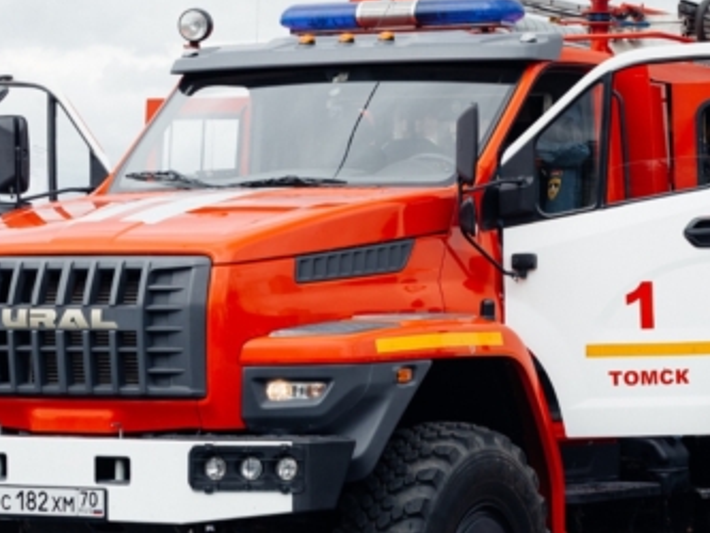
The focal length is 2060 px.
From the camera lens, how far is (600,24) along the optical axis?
10.4 m

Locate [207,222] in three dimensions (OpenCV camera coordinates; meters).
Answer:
(-0.60, -0.18, 8.55)

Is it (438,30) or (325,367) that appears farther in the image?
(438,30)

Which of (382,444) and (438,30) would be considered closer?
(382,444)

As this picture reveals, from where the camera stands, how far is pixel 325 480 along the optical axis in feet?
26.1

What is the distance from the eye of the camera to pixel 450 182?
9181 mm

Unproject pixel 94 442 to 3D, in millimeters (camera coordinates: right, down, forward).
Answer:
(-1010, 686, 8158)

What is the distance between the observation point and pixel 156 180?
968cm

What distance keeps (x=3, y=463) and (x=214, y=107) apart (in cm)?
227

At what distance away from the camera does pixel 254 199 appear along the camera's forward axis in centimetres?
896

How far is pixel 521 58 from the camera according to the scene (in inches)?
372

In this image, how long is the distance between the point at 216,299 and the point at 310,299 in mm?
498

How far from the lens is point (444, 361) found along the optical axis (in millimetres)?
8863

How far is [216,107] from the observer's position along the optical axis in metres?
9.91

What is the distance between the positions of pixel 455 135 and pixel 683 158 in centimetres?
133

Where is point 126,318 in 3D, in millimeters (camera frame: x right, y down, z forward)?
(-903, 208, 8310)

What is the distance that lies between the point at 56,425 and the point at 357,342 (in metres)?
1.31

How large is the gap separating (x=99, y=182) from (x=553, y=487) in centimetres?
280

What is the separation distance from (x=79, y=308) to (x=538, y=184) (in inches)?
88.9

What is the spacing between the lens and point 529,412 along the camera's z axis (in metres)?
9.14
